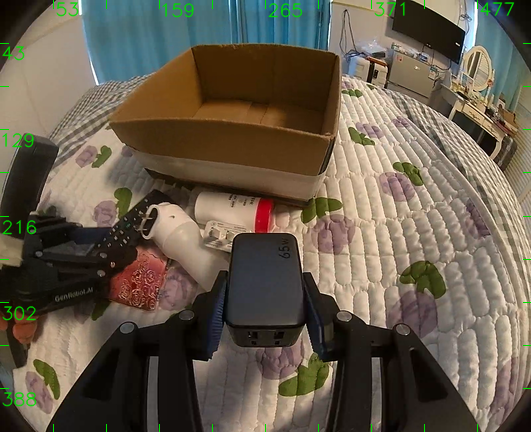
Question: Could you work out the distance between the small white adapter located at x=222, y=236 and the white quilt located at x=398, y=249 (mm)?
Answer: 155

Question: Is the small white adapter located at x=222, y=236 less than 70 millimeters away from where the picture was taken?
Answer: No.

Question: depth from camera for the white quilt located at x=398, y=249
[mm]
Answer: 158

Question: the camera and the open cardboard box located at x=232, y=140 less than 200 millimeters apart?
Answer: Yes.

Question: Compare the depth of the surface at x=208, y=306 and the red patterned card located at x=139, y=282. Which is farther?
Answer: red patterned card located at x=139, y=282

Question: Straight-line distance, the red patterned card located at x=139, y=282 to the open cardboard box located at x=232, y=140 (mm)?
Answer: 153

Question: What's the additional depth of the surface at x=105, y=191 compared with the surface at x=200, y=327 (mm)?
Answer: 139

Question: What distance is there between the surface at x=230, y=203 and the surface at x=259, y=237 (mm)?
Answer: 73

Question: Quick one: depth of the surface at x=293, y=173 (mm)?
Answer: 162

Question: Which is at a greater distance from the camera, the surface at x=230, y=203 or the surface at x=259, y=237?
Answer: surface at x=230, y=203

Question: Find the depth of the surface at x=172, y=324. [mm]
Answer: 68

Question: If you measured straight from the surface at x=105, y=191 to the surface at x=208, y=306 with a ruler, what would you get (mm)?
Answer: 243

